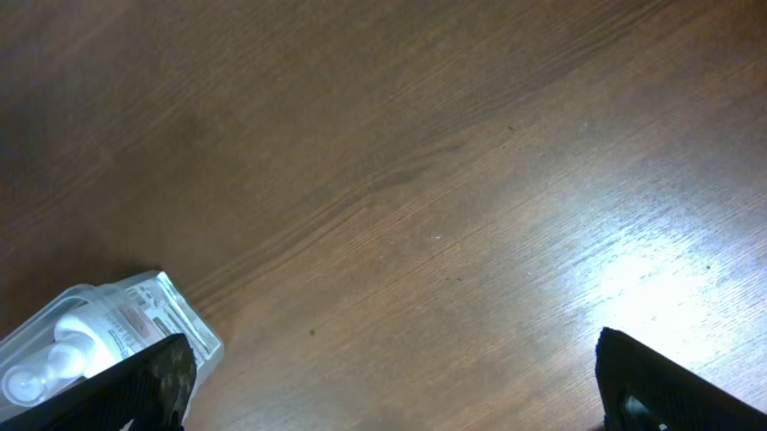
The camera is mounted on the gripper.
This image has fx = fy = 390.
- To get the tool pointing straight at the white cap, which way do I go and by how much, in m? Round it.
- 0.24 m to the left / 0.14 m down
- The white cap is how far from the camera, in m? Round it.
- Around 0.27 m
